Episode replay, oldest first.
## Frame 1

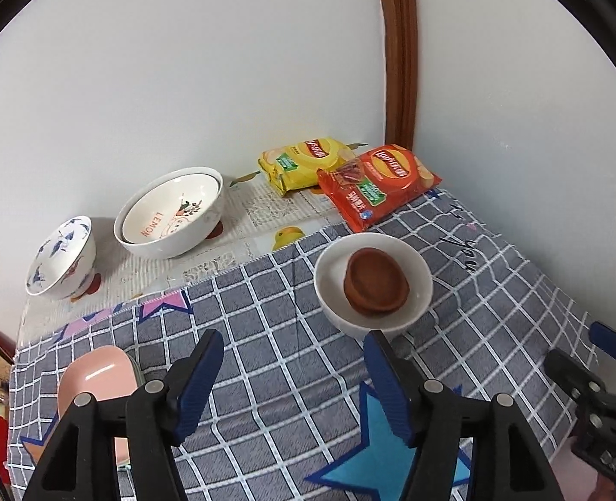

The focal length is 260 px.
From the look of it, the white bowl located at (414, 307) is 24.4cm from the camera.
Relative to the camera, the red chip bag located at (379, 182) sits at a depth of 37.7cm.
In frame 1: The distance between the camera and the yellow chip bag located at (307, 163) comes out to 43.9cm.
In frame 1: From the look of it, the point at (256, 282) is 32.8cm from the camera.
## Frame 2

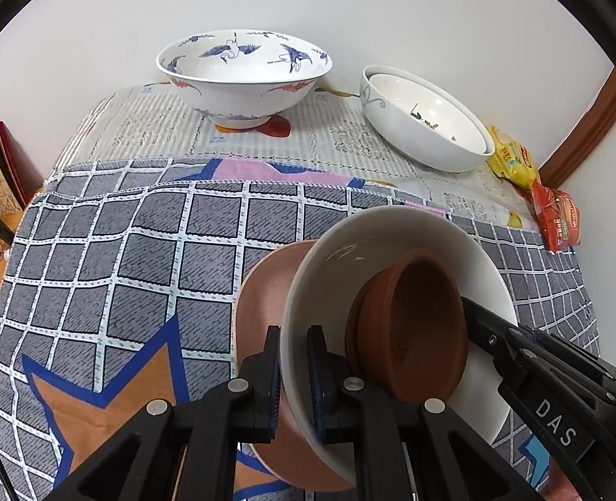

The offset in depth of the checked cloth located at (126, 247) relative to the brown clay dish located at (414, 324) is 2.4cm.
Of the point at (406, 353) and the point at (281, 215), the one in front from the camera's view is the point at (406, 353).
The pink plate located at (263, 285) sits 13.7cm from the camera.
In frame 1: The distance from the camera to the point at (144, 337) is 27.5cm.
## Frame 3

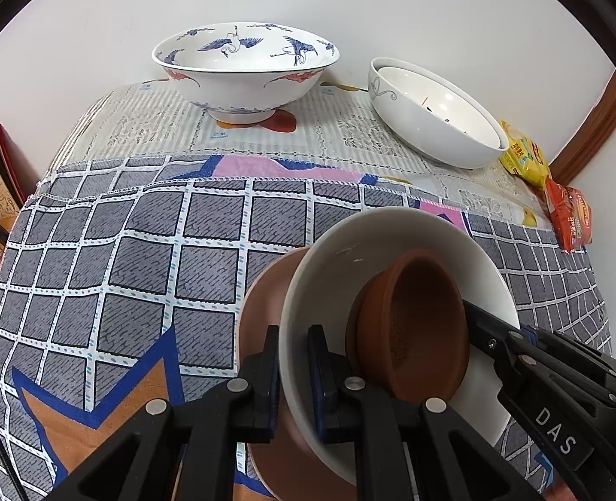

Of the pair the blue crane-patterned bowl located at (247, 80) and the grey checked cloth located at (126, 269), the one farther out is the blue crane-patterned bowl.
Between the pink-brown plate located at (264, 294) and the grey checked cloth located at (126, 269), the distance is 8.9cm.
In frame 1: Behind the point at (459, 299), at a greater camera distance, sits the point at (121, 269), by 9.0cm.
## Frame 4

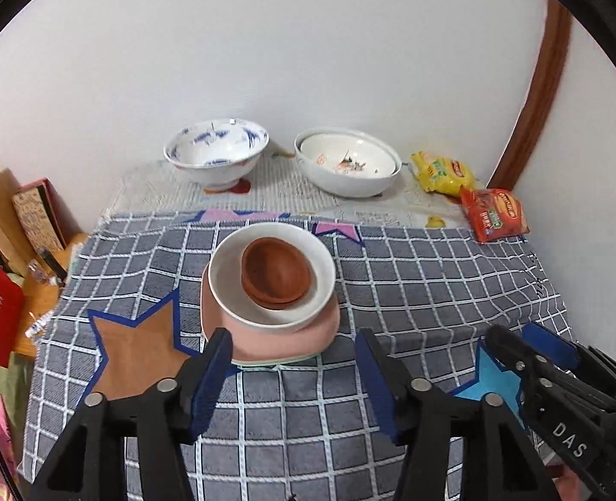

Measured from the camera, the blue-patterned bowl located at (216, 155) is 47.2cm away.
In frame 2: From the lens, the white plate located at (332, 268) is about 11.5cm away.
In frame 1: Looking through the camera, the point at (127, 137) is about 35.7cm away.
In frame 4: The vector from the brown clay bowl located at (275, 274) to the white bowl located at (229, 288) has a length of 5.4cm.
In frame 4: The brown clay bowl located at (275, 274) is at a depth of 27.5cm.
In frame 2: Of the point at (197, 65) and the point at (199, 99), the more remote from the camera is the point at (197, 65).
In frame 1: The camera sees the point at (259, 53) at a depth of 37.8cm.
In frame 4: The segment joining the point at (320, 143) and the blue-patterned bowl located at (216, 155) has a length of 20.5cm.
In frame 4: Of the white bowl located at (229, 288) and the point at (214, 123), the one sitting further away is the point at (214, 123).
